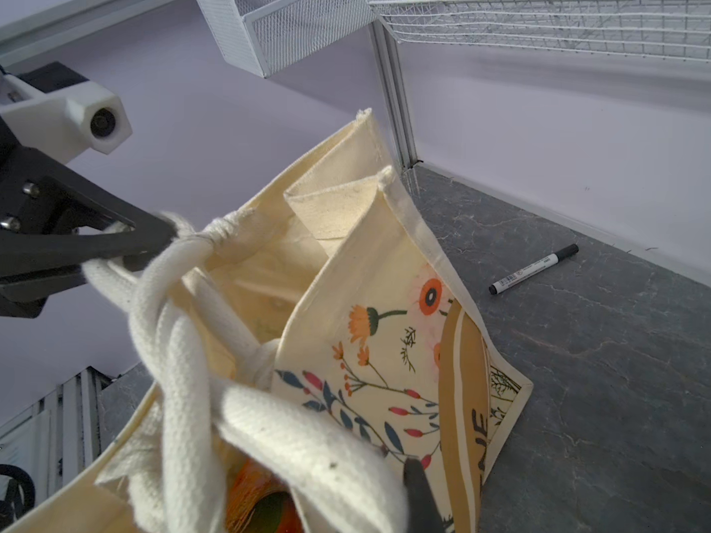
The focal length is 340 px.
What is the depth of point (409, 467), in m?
0.083
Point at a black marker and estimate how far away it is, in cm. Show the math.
Position in the image: (542, 264)
Opposite edges: (490, 291), (577, 246)
Span in pixels = √((577 - 490)² + (291 - 246)²) = 98 px
True span ≈ 13.9 cm
Depth = focal length × true span / span in pixels = 340 × 13.9 / 98 = 48.2 cm
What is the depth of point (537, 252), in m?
0.499
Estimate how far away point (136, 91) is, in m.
0.464
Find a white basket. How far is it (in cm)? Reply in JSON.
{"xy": [642, 26], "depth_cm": 23.0}
